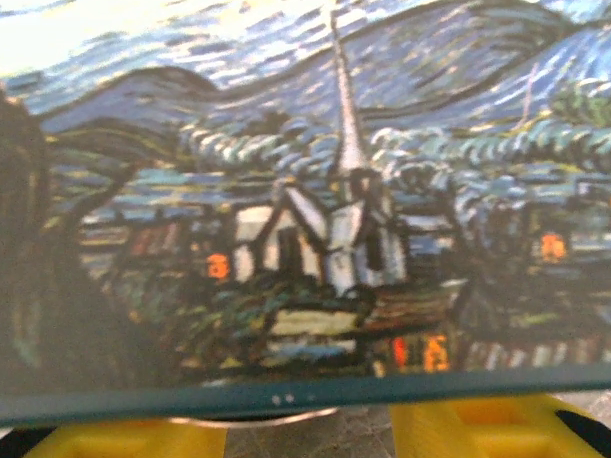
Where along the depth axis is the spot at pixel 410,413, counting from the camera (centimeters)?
It's about 7.3 cm away.
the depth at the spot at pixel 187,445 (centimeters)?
It's roughly 6.3 cm from the lens.
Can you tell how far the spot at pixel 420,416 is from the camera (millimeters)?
Maybe 68 mm.
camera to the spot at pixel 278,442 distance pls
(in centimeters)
Somewhere near 10.5 cm.
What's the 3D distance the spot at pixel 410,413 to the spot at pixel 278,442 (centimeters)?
It comes to 4.8 cm.
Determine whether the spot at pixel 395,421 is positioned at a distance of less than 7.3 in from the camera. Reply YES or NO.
YES
